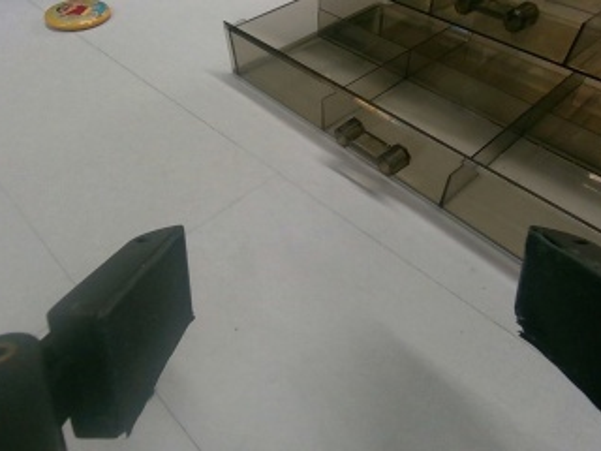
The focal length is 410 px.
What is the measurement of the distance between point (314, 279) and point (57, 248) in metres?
0.10

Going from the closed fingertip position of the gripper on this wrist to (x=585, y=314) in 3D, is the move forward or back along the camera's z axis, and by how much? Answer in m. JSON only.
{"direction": "back", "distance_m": 0.039}

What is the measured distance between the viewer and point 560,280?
0.259ft

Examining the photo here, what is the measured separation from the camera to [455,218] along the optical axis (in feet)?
0.56

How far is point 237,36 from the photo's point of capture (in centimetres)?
21.8

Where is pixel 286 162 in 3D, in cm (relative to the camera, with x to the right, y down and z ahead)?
(-0.6, -3.0, 19.5)

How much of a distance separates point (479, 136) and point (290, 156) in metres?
0.10

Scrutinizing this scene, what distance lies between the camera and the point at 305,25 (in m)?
0.26

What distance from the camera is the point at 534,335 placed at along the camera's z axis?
0.09 meters

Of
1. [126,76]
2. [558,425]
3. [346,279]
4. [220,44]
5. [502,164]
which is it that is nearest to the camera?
[558,425]

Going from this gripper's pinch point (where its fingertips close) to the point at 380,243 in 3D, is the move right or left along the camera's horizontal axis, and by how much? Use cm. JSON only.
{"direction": "right", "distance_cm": 1.9}

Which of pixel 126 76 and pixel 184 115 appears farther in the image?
pixel 126 76

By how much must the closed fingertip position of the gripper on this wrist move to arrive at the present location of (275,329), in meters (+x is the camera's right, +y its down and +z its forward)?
(-0.022, 0.029, 0.029)

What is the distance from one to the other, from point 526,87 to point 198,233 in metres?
0.18

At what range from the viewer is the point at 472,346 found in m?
0.14

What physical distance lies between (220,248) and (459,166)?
0.10 meters

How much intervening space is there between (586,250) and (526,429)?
0.07 m

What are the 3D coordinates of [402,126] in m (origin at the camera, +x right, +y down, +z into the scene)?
(0.041, -0.039, 0.162)

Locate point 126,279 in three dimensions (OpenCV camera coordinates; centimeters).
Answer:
(-3.0, 0.9, 7.1)

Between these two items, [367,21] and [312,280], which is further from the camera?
[367,21]

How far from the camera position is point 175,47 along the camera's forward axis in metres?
0.27

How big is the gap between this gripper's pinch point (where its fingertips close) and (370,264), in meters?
0.05

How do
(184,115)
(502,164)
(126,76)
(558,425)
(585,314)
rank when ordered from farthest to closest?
(126,76), (184,115), (502,164), (558,425), (585,314)

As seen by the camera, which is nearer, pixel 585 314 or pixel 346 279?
pixel 585 314

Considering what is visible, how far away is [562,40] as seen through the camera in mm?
167

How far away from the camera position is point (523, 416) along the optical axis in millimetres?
121

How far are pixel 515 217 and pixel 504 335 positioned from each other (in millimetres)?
44
